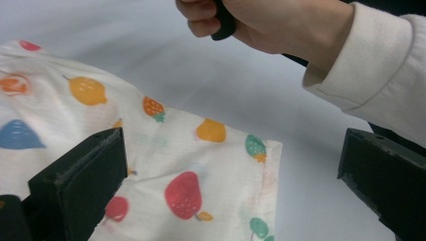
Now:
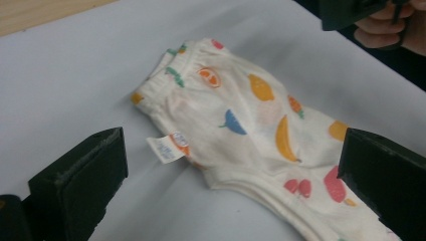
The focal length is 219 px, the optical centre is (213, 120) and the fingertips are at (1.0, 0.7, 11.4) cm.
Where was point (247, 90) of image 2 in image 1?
[67, 95]
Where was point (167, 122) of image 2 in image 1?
out of view
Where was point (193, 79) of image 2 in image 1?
out of view
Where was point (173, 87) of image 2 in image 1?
out of view
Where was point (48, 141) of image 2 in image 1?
out of view
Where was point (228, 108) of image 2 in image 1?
[15, 119]
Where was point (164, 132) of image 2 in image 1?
out of view
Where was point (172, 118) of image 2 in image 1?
out of view
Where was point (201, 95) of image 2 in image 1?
out of view
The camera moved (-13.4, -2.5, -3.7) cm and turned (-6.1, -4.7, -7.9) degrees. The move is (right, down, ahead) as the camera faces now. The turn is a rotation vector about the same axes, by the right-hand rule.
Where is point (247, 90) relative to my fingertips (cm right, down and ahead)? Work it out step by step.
Same point in image 1: (67, 95)
Lens distortion: small
Corrected for the turn = (67, 95) rotated by (6.1, 4.7, 7.9) degrees = (95, 55)
Disparity in x = 95 - 247 = -152 px
Pixels from centre = 95 - 213 = -118 px
Depth = (focal length × move right - pixels from centre × move ahead) / disparity = (219 × (-13.4) - (-118) × (-3.7)) / (-152) = (-2934.6 - 436.6) / (-152) = -3371.2 / (-152) = 22.2 cm
Right of the camera = (x - centre x) × depth / focal length = (247 - 213) × 22.2 / 219 = 3.4 cm
Down from the camera = (y - centre y) × depth / focal length = (90 - 120) × 22.2 / 219 = -3.0 cm
Offset = (right, down, depth) - fingertips = (3.4, -3.0, 22.2) - (1.0, 0.7, 11.4) = (2.4, -3.7, 10.8) cm
Between the fingers? no
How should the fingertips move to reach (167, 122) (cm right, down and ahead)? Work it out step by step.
Same point in image 1: out of view, so can't triangulate
Depth by eye ≈ 17.6 cm
Right of the camera = (x - centre x) × depth / focal length = (167 - 213) × 17.6 / 219 = -3.7 cm
Down from the camera = (y - centre y) × depth / focal length = (122 - 120) × 17.6 / 219 = 0.2 cm
Offset = (right, down, depth) - fingertips = (-3.7, 0.2, 17.6) - (1.0, 0.7, 11.4) = (-4.7, -0.5, 6.2) cm
Between the fingers? no
